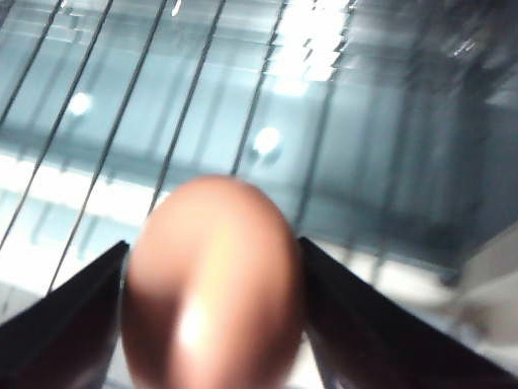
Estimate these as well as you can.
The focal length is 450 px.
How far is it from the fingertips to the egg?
3.4 cm.
